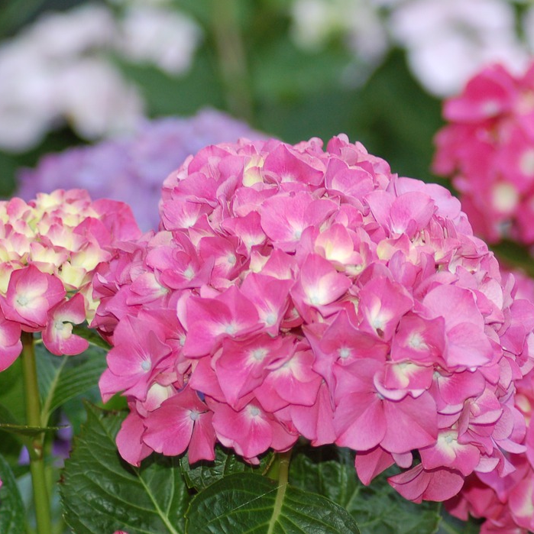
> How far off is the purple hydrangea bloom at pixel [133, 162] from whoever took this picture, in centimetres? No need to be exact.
75 cm.
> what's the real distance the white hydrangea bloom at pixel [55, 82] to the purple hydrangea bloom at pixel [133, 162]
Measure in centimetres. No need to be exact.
40 cm.
